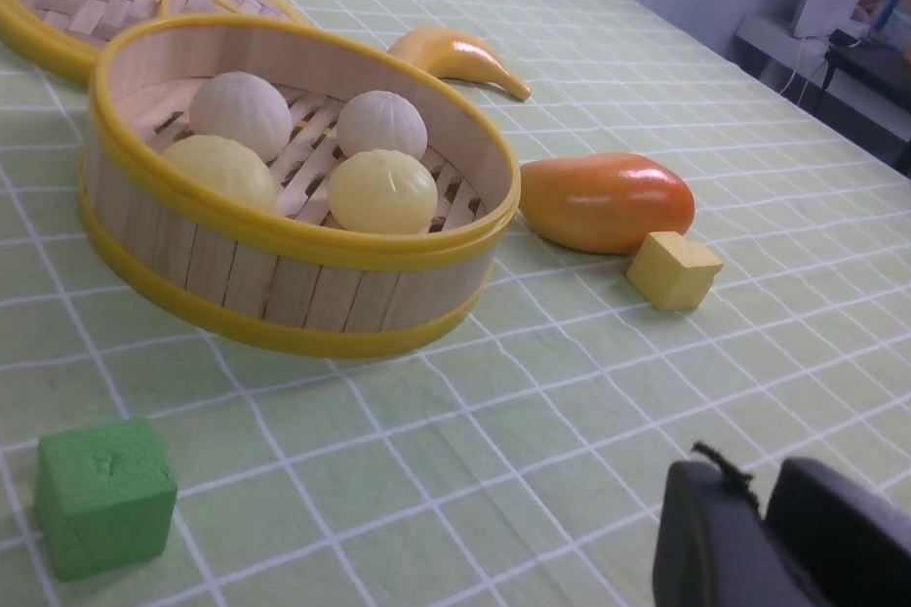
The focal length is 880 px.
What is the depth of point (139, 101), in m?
0.47
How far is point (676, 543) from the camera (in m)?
0.11
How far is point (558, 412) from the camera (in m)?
0.43
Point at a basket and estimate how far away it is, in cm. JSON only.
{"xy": [304, 287], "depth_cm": 38.2}
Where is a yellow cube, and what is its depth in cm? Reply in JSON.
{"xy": [672, 270], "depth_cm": 52.0}
